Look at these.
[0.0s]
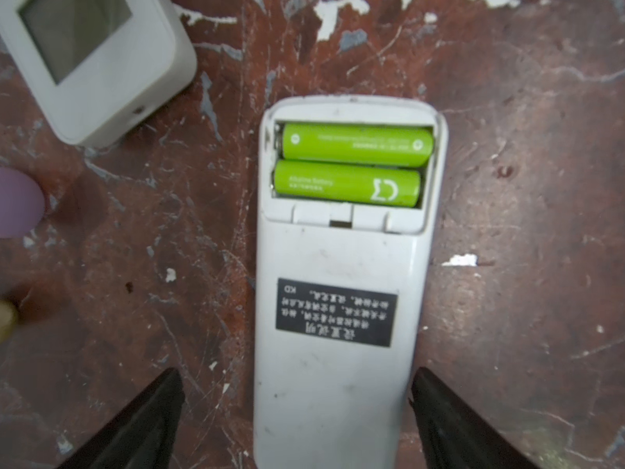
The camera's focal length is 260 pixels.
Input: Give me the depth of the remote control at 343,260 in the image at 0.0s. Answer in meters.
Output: Depth: 0.080 m.
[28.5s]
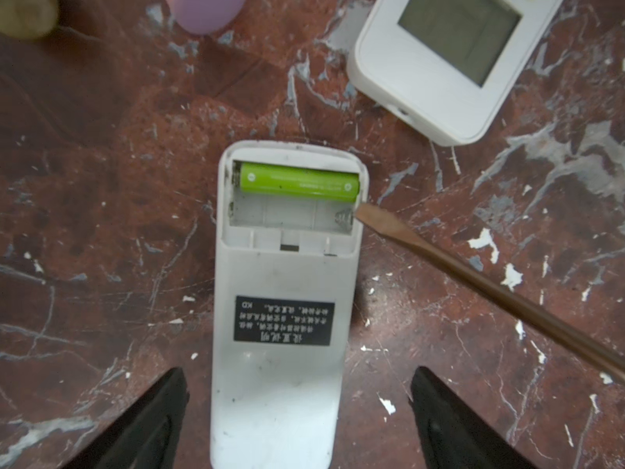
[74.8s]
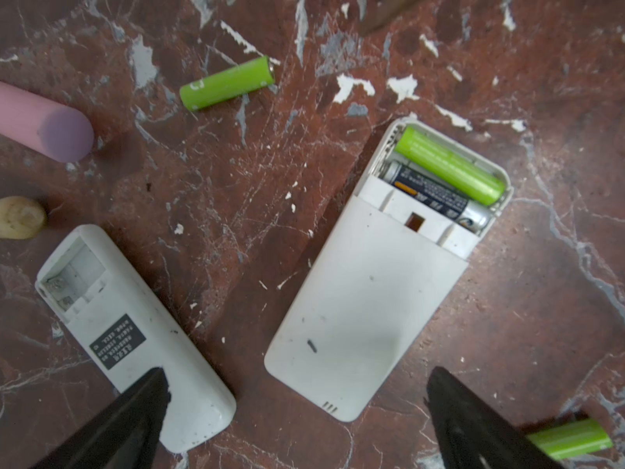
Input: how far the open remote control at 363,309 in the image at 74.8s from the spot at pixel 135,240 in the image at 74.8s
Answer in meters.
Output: Straight line: 0.131 m.
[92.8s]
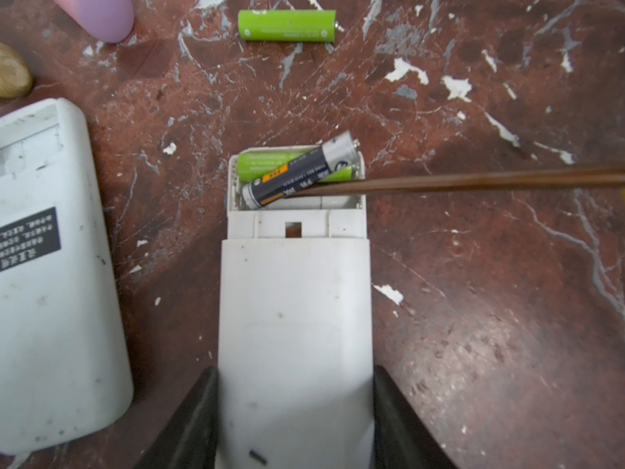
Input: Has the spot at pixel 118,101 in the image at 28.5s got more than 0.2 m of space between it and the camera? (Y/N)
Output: N
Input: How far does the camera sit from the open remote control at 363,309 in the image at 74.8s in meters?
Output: That's 0.117 m.
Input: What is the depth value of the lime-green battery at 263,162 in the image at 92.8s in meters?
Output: It's 0.098 m away.
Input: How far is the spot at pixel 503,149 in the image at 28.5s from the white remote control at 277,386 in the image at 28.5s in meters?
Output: 0.132 m or so.
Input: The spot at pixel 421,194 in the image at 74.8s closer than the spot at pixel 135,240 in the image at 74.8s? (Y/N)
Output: Y
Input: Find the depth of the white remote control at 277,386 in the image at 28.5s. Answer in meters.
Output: 0.105 m, roughly.
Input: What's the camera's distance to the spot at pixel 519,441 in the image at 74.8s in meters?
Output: About 0.065 m from the camera.
